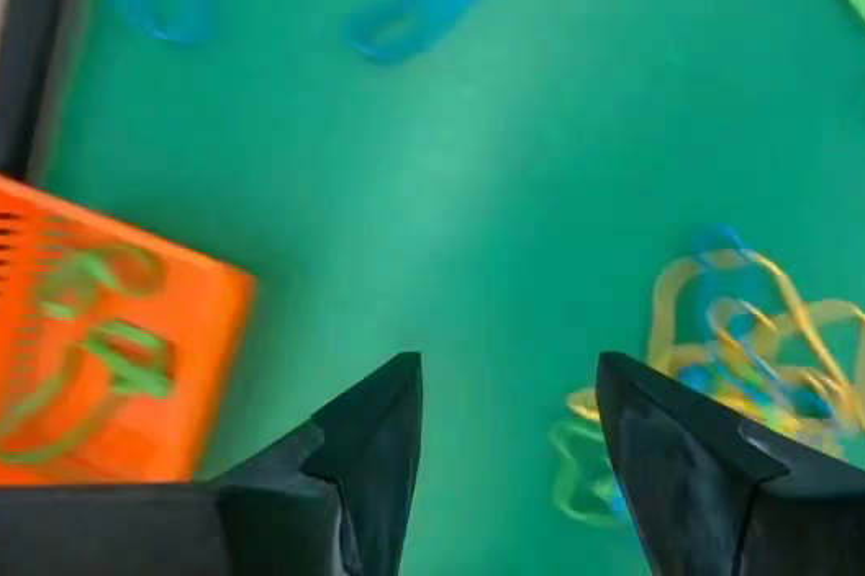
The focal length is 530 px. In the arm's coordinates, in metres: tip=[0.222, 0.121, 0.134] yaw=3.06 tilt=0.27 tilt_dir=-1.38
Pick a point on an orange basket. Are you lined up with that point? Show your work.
Orange basket: at (13, 349)
Where the gripper would land: (506, 302)
Error right in the image: about -0.231 m
Error up in the image: about -0.022 m
Image right, in the arm's axes = (cos(yaw), sin(yaw)) = (cos(3.06), sin(3.06)) = (-0.997, 0.082)
Image up, in the arm's axes = (-sin(yaw), cos(yaw)) = (-0.082, -0.997)
Move = error right * image right + error up * image up = -0.231 * (-0.997, 0.082) + (-0.022) * (-0.082, -0.997) = (0.232, 0.003) m
Goal = tip + move = (0.222, 0.121) + (0.232, 0.003) = (0.454, 0.124) m
Length of the move = sqrt(0.232^2 + 0.003^2) = 0.232 m
Lined up (within 0.02 m)? 0.232 >= 0.02, so no
